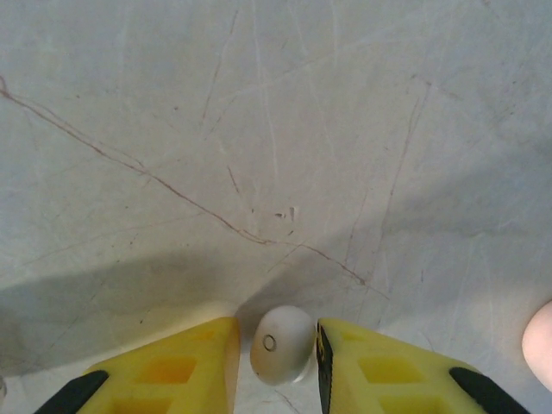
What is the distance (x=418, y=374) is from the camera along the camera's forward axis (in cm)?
6.4

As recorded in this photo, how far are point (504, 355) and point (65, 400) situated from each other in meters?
0.167

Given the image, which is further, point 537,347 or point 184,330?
point 537,347

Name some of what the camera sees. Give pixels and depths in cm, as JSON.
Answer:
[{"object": "bench", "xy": [276, 129], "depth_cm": 7.8}, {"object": "white earbud", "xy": [281, 345], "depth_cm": 8.4}]

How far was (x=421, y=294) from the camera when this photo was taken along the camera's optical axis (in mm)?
114

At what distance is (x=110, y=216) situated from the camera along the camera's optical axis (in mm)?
72

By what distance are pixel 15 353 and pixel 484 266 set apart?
0.142 metres

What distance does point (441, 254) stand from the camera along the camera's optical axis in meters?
0.111

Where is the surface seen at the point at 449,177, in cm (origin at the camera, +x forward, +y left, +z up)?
(10.1, -5.3, 0.9)

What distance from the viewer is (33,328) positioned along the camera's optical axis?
0.074 meters

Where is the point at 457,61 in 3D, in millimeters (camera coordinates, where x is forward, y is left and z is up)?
(88, -48, 38)

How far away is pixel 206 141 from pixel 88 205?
28mm

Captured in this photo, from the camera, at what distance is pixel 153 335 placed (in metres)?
0.085

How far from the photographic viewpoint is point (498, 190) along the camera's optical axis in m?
0.109

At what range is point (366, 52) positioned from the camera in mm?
78

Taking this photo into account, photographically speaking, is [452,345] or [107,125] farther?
[452,345]

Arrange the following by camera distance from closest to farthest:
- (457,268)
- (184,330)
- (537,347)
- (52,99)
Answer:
(52,99) < (184,330) < (457,268) < (537,347)

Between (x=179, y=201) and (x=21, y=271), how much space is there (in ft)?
0.115
